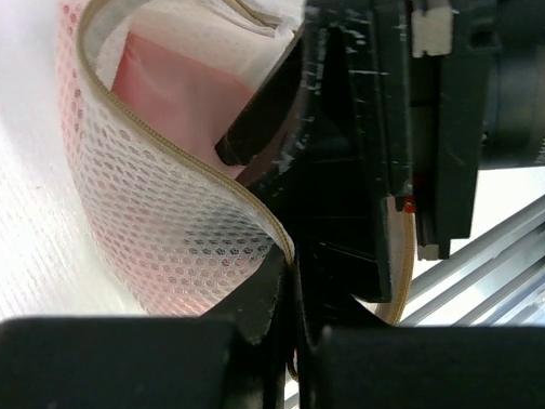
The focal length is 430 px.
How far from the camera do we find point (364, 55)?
7.9 centimetres

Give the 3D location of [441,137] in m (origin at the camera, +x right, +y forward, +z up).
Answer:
(0.041, 0.100, 0.016)

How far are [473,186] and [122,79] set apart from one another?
15.4 cm

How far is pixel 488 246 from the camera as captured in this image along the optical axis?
0.35m

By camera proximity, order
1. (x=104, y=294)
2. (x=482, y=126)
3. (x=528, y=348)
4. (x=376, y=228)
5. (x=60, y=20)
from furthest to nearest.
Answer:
(x=104, y=294) → (x=60, y=20) → (x=376, y=228) → (x=482, y=126) → (x=528, y=348)

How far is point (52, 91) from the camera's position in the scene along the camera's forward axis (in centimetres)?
21.0

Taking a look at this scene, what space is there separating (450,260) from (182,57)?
253mm

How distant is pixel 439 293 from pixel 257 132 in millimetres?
223

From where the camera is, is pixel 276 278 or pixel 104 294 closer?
pixel 276 278

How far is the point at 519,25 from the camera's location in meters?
0.10

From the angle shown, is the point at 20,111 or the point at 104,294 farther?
the point at 104,294

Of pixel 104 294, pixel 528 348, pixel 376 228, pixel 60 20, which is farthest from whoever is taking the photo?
pixel 104 294

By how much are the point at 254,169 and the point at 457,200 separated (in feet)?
0.20

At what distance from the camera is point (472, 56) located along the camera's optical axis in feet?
0.27

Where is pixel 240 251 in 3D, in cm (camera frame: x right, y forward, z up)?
(-1.1, 14.7, -1.6)

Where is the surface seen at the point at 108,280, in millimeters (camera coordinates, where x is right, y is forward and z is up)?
(-86, 227, -40)

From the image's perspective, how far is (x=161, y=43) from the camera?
0.20 metres

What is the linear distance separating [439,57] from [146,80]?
5.75 inches

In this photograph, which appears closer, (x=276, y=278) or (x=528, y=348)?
(x=528, y=348)

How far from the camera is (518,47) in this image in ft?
0.33

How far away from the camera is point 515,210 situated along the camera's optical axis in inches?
14.25

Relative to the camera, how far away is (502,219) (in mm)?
355

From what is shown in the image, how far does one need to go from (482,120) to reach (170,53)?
0.15m
